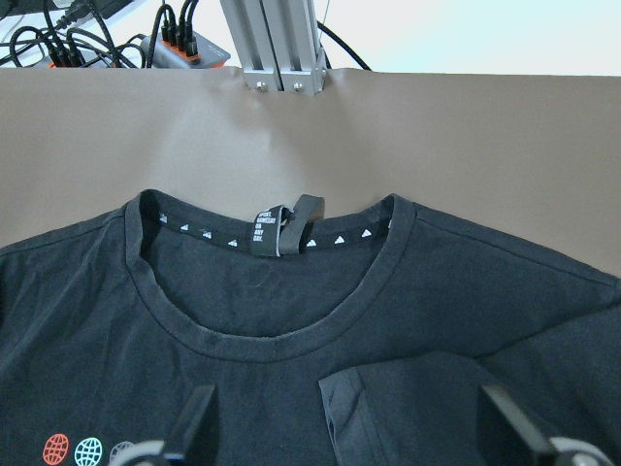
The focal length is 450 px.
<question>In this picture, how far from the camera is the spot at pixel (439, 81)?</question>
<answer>about 372 millimeters</answer>
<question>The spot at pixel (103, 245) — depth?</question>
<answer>about 349 millimeters</answer>
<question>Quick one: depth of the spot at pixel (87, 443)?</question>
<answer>about 269 millimeters</answer>
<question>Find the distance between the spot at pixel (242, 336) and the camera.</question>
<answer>about 290 millimeters</answer>
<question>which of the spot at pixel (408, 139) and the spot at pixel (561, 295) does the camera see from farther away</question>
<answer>the spot at pixel (408, 139)</answer>
